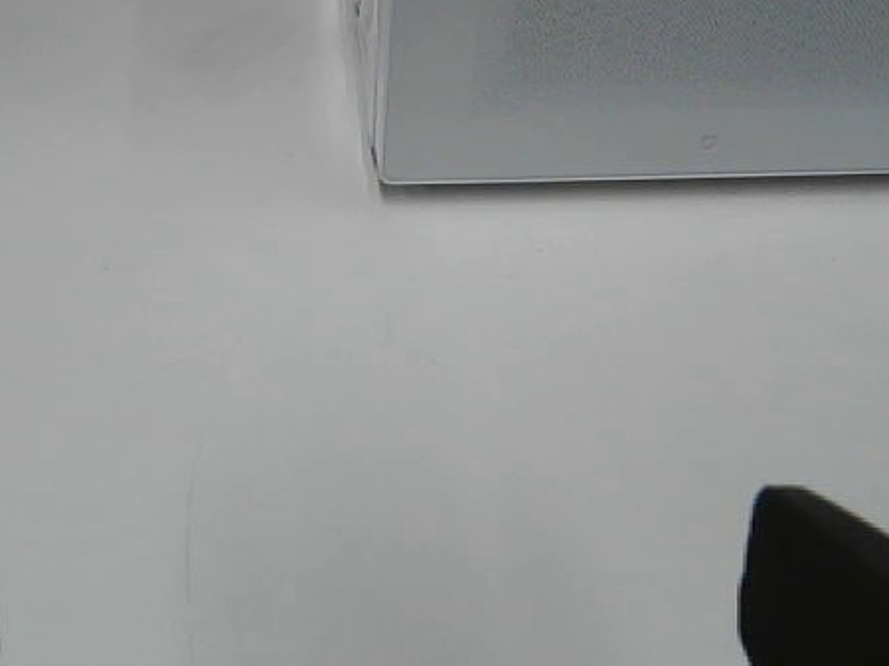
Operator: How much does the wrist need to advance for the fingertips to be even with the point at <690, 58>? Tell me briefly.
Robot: Around 399 millimeters to go.
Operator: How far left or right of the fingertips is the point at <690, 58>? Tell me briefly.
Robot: Best guess: 163 millimeters to the right.
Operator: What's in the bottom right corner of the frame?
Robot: It's a dark, blurry shape, probably part of the gripper.
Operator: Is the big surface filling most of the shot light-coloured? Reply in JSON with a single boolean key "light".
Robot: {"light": true}
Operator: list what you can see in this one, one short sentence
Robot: There's a grey box-like object with a textured front panel, a pale scuffed surface and a black piece that looks like a gripper finger.
